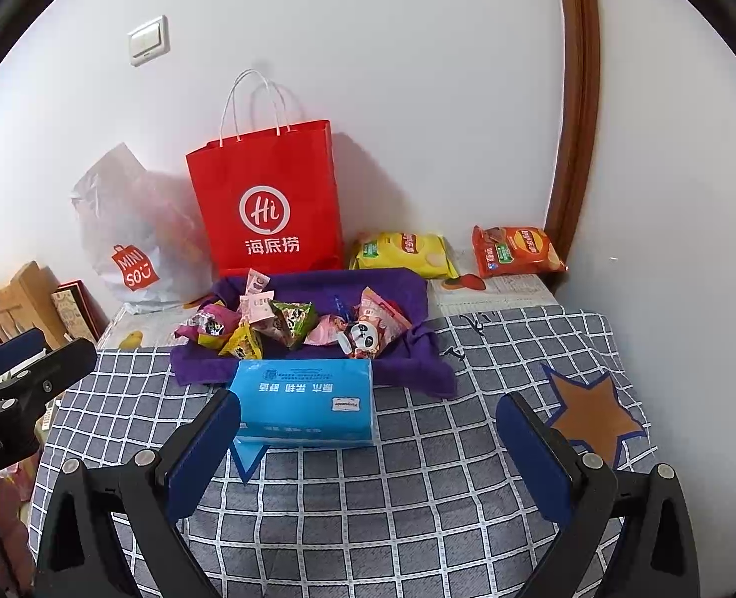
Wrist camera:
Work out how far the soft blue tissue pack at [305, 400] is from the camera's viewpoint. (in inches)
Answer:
11.3 in
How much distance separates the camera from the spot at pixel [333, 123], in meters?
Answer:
0.468 m
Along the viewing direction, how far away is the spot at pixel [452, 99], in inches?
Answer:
17.5 in
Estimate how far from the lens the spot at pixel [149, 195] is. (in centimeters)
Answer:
39.6 cm
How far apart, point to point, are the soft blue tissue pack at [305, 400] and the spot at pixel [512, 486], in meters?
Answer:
0.230 m
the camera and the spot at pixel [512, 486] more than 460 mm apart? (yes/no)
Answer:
no
